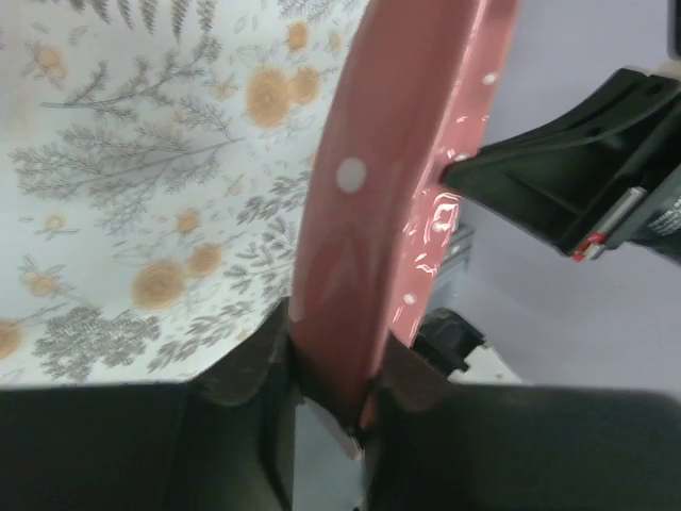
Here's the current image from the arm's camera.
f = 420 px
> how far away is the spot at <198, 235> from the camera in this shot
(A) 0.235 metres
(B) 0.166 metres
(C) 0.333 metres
(C)
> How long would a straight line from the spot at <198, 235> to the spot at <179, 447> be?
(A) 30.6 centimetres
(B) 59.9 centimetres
(A)
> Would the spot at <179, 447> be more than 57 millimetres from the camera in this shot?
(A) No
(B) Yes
(A)
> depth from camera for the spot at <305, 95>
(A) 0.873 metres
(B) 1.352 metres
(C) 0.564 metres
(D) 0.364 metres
(D)
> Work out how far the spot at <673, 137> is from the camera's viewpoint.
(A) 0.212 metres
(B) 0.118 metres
(A)
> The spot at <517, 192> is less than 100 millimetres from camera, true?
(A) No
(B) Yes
(A)
